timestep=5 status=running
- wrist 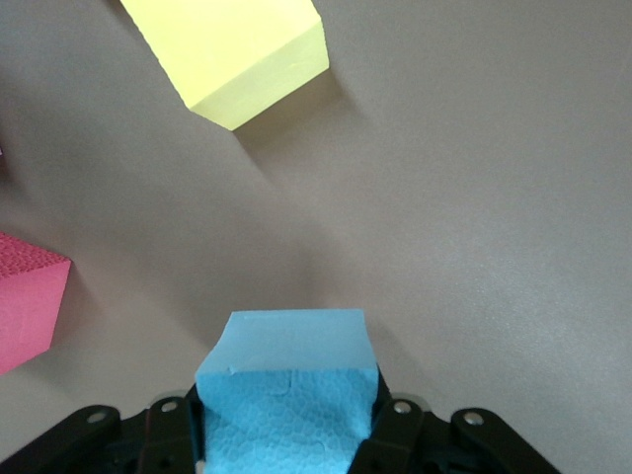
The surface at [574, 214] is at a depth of 0.199 meters.
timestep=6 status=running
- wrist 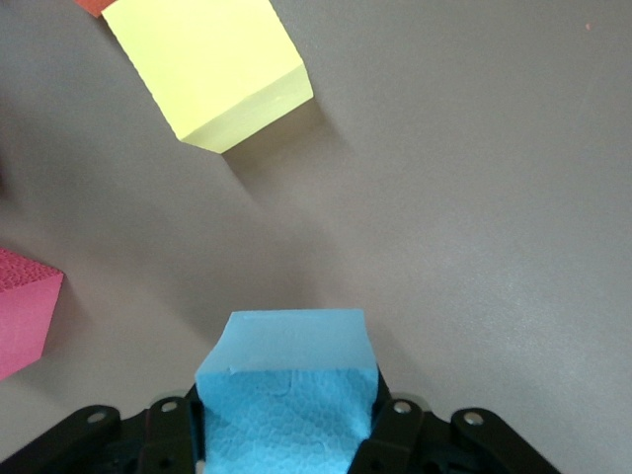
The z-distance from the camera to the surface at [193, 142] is 0.172 meters.
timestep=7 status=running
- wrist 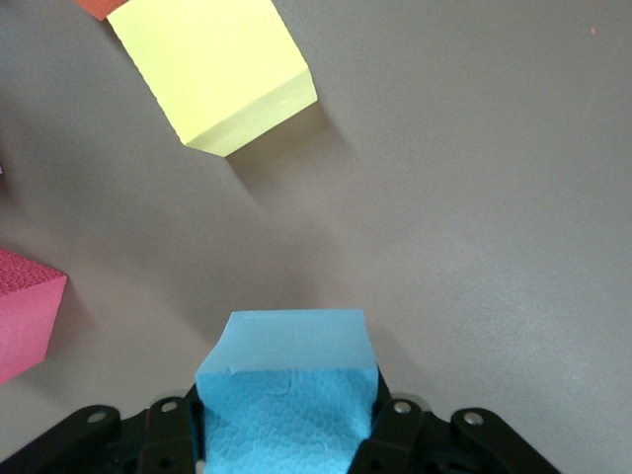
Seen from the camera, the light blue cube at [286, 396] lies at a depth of 0.116 meters.
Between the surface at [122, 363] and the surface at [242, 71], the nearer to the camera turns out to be the surface at [242, 71].
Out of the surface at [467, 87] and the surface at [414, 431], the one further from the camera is the surface at [467, 87].
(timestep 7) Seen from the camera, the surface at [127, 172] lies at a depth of 0.224 meters.
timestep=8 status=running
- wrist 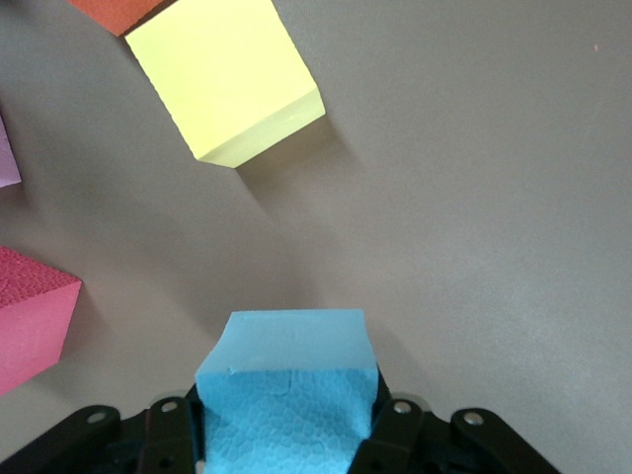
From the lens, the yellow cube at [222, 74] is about 0.160 meters away.
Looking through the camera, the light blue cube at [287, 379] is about 0.116 meters away.
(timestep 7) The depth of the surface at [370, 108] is 0.210 meters.
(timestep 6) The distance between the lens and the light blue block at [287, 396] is 0.116 meters.
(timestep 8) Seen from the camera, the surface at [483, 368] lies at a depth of 0.229 meters.
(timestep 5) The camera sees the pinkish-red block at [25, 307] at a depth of 0.202 meters.
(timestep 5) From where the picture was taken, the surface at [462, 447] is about 0.103 meters away.
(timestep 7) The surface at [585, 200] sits 0.209 meters from the camera.
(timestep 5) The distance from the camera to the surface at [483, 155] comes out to 0.199 meters.
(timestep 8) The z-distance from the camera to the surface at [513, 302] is 0.222 meters.
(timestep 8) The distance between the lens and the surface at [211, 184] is 0.228 meters.
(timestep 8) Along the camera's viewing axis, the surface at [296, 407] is 0.116 meters out.
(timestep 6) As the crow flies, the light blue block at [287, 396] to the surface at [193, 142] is 0.117 meters.
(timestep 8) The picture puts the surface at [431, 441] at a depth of 0.105 meters.
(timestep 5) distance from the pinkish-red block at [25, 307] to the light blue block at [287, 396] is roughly 0.170 meters
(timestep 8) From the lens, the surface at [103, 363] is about 0.249 meters away.
